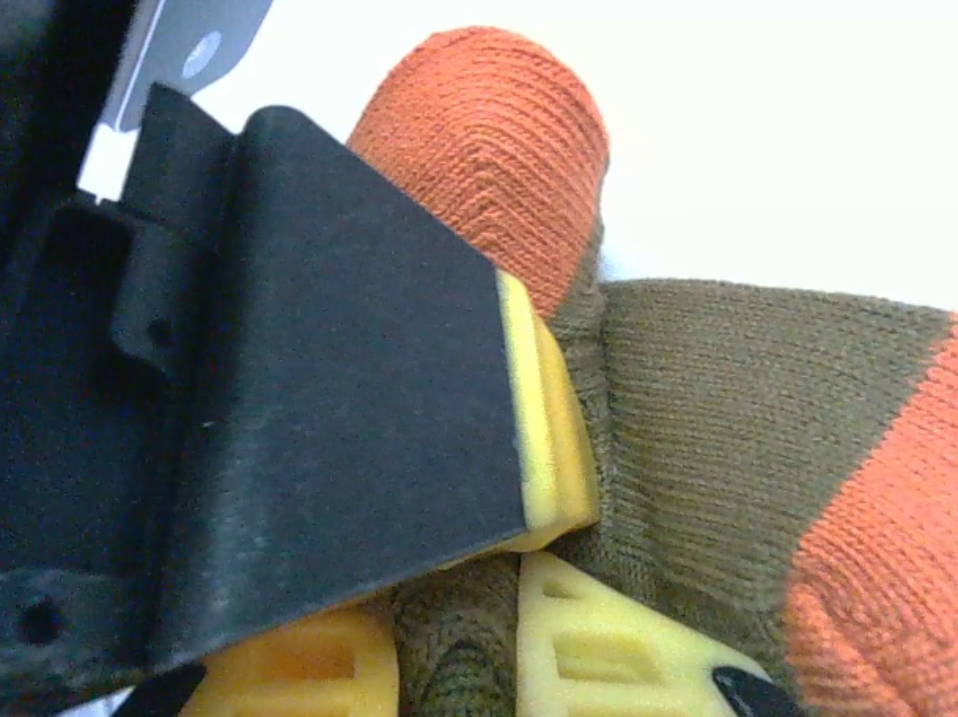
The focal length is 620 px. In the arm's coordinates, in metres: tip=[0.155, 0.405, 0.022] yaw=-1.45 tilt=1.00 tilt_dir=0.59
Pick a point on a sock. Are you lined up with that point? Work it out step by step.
Sock: at (480, 126)
Where the gripper would land if lowered vertically: (460, 598)
Offset right in the image ≈ 0.022 m
Offset up in the image ≈ 0.057 m
Image right, in the arm's axes = (cos(yaw), sin(yaw)) = (cos(-1.45), sin(-1.45)) = (0.121, -0.993)
Image up, in the arm's axes = (-sin(yaw), cos(yaw)) = (0.993, 0.121)
Move = offset right × image right + offset up × image up = 0.022 × (0.121, -0.993) + 0.057 × (0.993, 0.121) = (0.059, -0.015) m
New position = tip + move = (0.155, 0.405) + (0.059, -0.015) = (0.214, 0.390) m
Length of the move = √(0.059² + (-0.015)²) = 0.061 m
Lined up (within 0.02 m)? 0.061 ≥ 0.02, so no
